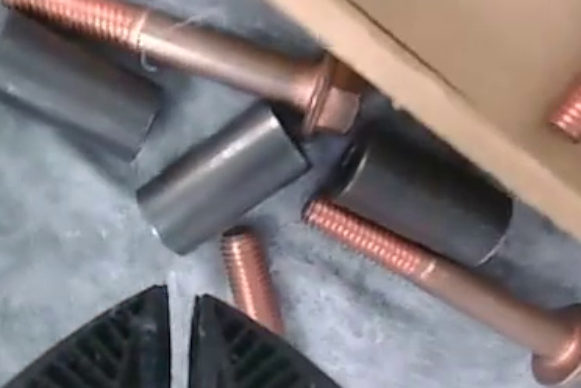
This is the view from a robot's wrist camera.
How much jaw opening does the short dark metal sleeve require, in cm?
1.7 cm
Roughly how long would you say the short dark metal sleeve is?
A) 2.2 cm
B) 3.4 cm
B) 3.4 cm
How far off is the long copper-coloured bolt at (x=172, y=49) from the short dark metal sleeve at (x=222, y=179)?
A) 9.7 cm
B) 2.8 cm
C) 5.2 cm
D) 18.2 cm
B) 2.8 cm
